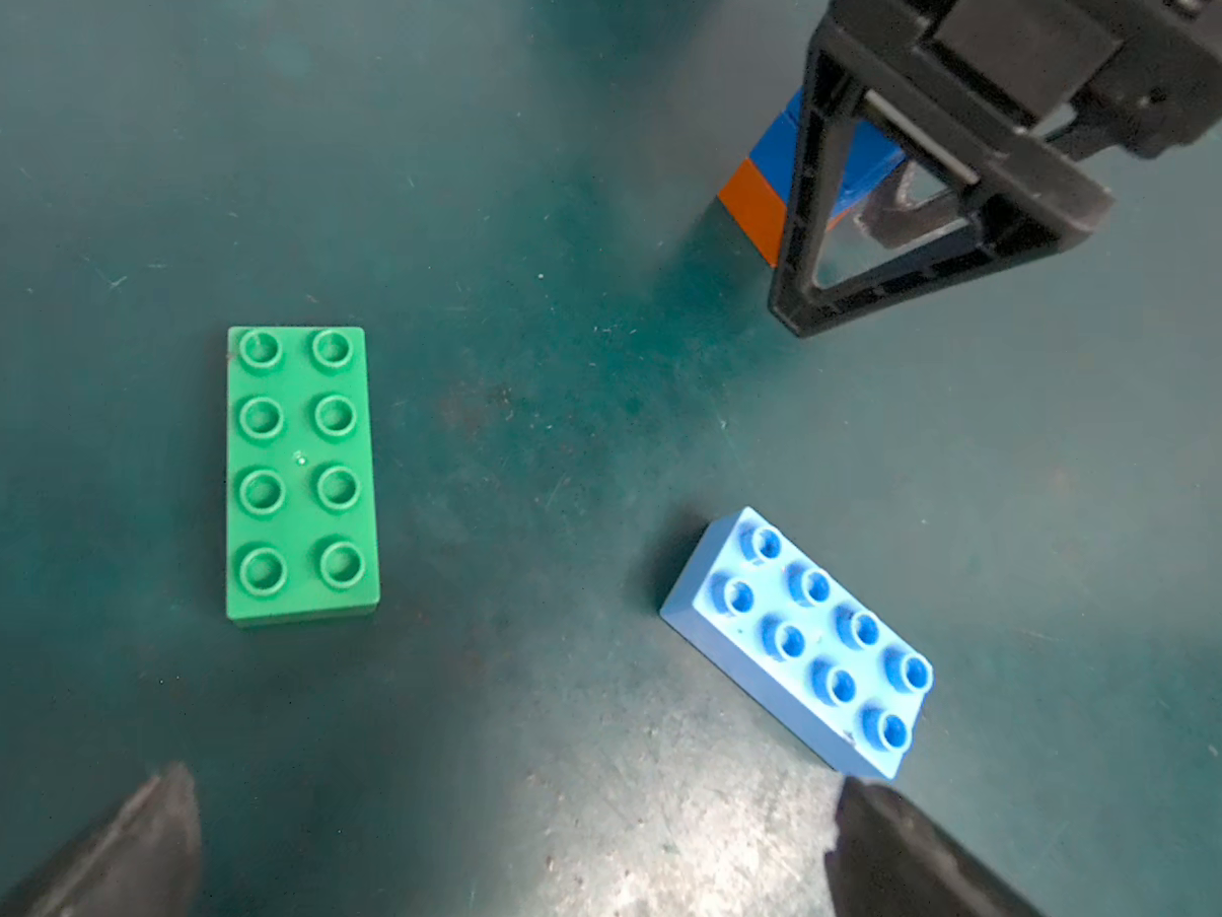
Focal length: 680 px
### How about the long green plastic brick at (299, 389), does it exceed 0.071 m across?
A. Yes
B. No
B

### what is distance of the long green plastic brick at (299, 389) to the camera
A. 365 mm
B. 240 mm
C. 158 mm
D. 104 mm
C

